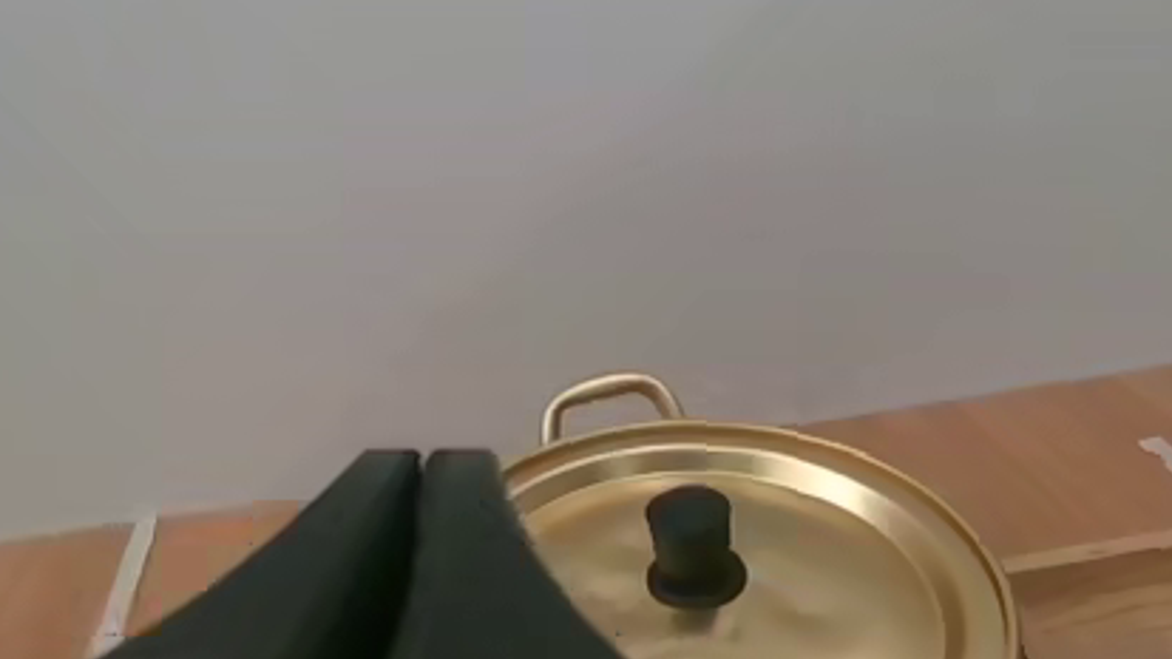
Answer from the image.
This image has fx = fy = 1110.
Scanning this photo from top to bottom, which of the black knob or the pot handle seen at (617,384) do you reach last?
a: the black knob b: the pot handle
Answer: a
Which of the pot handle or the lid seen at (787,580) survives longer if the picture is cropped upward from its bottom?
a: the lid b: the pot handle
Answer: b
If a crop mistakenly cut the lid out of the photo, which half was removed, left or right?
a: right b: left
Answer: a
